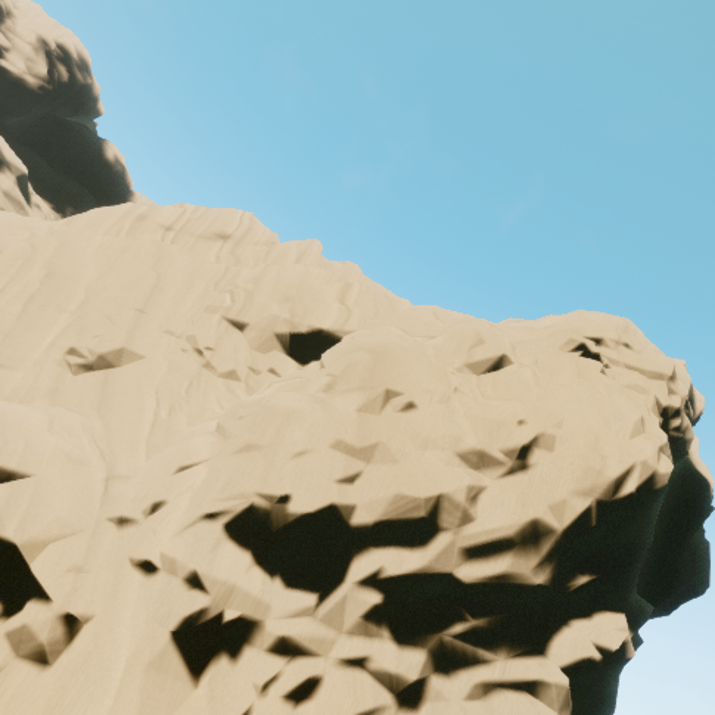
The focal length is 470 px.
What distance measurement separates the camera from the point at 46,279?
18.6 m

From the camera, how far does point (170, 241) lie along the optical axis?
28.0 metres

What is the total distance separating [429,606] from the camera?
449 inches

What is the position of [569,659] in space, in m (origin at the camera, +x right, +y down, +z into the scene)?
(4.96, 6.98, 11.12)

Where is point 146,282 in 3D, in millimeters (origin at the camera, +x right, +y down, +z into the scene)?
(-9329, -3406, 21404)

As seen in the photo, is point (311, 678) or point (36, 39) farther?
point (36, 39)

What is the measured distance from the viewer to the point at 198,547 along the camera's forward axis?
35.5ft

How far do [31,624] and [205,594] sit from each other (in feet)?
10.4

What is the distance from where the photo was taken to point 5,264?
1823 centimetres

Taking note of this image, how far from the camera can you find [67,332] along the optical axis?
17371 mm

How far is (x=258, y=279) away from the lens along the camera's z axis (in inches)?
906

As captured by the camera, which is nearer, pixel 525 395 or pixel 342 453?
pixel 342 453

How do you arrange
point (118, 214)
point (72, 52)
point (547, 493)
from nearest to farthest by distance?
point (547, 493) < point (118, 214) < point (72, 52)

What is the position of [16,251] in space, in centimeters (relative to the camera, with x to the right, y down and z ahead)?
(-1340, -425, 1919)

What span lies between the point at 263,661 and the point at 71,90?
96659 mm

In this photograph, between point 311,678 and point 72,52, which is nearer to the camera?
point 311,678

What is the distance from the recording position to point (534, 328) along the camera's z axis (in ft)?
63.2

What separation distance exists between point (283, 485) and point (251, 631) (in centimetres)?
310

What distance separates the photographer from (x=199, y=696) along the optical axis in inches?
398

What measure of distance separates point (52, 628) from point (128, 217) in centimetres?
2401

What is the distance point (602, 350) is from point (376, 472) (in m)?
9.61

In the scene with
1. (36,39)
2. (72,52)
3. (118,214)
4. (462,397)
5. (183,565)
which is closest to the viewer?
(183,565)

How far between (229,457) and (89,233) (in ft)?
59.6
